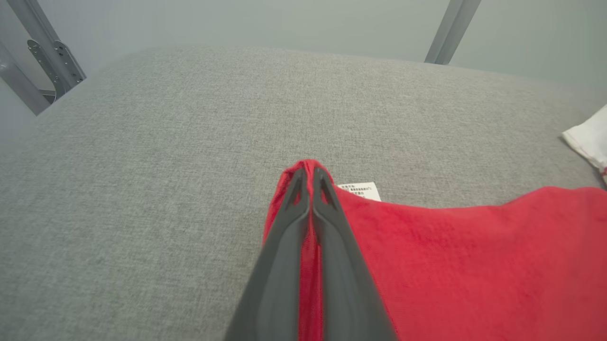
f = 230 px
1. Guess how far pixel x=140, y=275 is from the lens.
That's 114 mm.
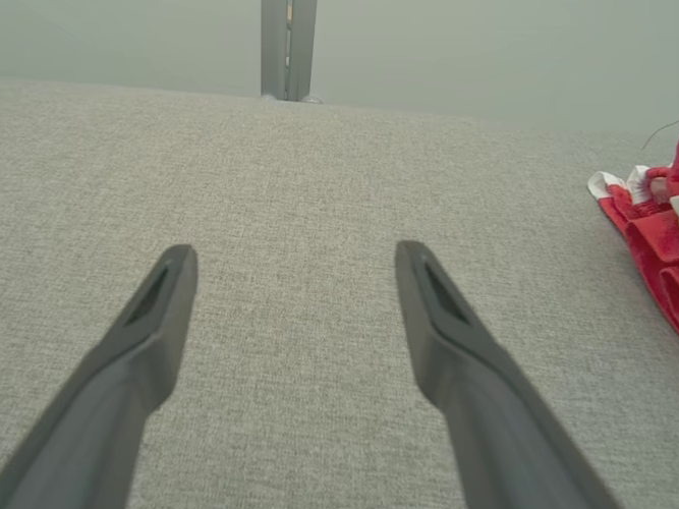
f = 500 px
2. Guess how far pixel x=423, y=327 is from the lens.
That's 89 mm.
